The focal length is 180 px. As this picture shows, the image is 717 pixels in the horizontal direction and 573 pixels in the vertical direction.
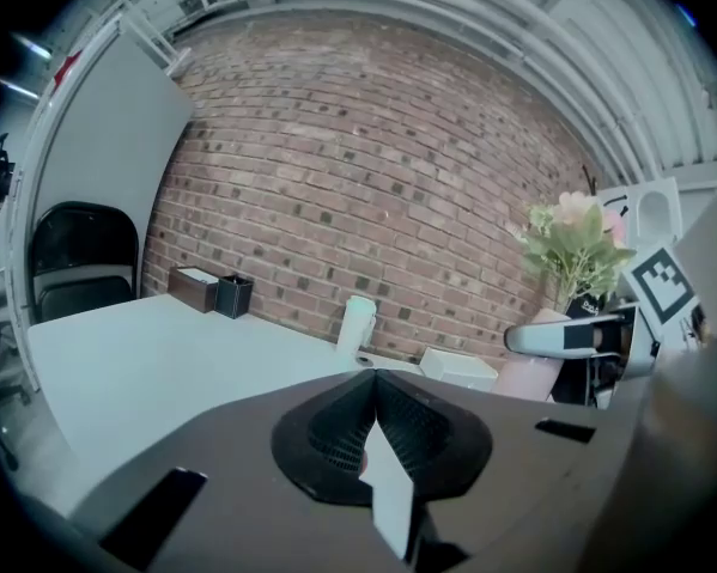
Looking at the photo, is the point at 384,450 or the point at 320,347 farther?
the point at 320,347

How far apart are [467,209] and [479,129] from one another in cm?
39.7

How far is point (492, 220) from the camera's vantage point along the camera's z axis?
1.885 feet

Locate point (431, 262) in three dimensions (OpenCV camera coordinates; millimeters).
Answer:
(252, -83, 592)

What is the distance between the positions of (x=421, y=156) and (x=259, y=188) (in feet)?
1.92

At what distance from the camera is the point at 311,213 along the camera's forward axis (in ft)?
1.84

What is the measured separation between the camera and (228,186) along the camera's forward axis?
536mm

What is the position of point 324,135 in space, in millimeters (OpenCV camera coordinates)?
(-125, -529, 523)

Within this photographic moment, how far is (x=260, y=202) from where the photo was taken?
1.806 feet

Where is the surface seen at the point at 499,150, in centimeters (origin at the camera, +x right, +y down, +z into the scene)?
(59.6, -58.9, 53.0)

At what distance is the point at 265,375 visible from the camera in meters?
0.36

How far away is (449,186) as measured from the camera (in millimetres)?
555

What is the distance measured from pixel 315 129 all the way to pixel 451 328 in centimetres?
89.1

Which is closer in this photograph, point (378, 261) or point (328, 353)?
point (328, 353)

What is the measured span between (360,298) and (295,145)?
58.0 centimetres

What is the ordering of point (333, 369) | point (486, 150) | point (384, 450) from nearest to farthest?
point (384, 450), point (333, 369), point (486, 150)

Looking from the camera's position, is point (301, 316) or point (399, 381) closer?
point (399, 381)

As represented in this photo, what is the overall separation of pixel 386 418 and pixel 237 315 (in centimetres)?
59.7

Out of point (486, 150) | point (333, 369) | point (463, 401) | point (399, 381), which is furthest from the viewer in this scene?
point (486, 150)

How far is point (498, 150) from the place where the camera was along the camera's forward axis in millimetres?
530

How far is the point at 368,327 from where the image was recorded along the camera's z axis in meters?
0.53

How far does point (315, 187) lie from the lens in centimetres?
54.9

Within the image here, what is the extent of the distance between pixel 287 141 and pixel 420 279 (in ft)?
2.24
